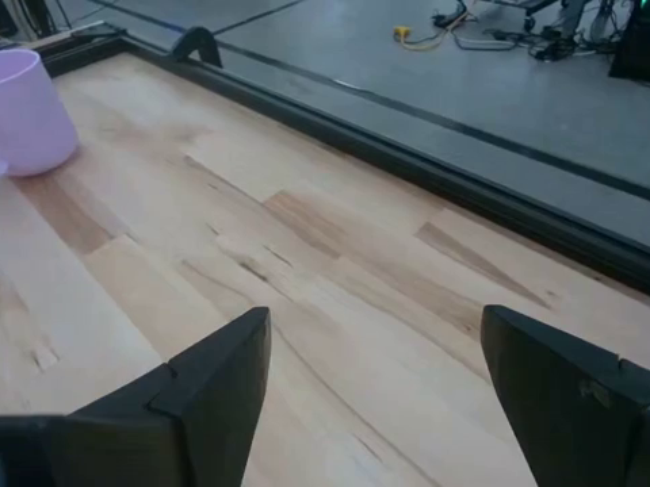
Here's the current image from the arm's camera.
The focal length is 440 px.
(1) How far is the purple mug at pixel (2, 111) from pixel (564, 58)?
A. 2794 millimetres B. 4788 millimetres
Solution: A
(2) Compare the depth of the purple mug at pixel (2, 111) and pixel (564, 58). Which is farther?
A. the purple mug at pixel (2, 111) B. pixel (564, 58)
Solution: B
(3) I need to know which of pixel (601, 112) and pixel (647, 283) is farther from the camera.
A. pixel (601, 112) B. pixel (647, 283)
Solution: A
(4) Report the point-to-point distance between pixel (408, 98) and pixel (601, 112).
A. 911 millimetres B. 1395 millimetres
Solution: A
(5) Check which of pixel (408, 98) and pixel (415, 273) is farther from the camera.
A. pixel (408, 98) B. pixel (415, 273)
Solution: A
